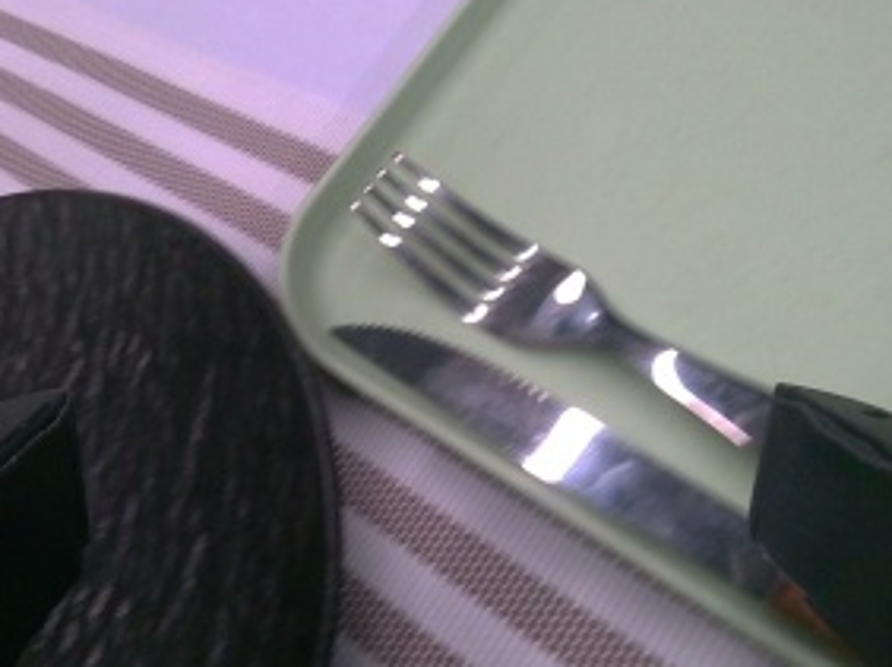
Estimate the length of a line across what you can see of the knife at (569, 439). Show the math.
Actual span ≈ 1.8 cm
Edges: (547, 481), (585, 411)
Apparent span = √((585 - 547)² + (481 - 411)²) = 80 px
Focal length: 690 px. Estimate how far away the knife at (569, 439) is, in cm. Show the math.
Distance from the camera = focal length · actual span / apparent span = 690 · 1.8 / 80 = 15.5 cm
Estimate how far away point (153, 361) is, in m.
0.173
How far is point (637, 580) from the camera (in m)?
0.137
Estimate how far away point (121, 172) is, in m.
0.223
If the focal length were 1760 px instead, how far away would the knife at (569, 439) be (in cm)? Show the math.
Distance from the camera = focal length · actual span / apparent span = 1760 · 1.8 / 80 = 39.6 cm
